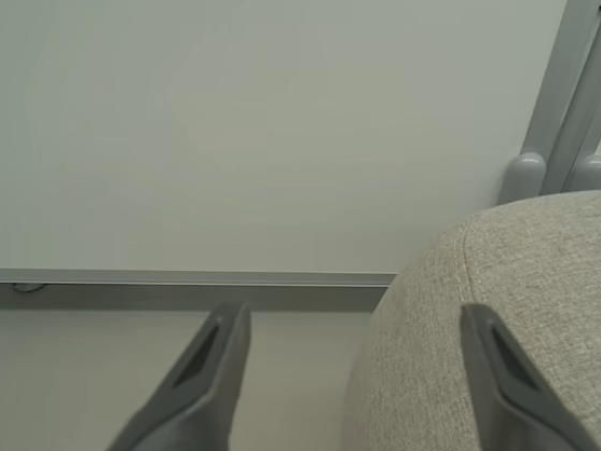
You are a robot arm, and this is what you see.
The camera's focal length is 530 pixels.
The depth at the spot at [248, 233] is 0.57 meters.
The photo places the spot at [383, 8] at a depth of 0.45 meters.
Between the spot at [78, 429] and the spot at [547, 313], the more distant from the lens is the spot at [78, 429].
The camera is separated from the metal post near [595, 49] by 0.47 meters.
Straight-line distance, the metal post near [595, 49] to the spot at [383, 8]: 0.20 meters.
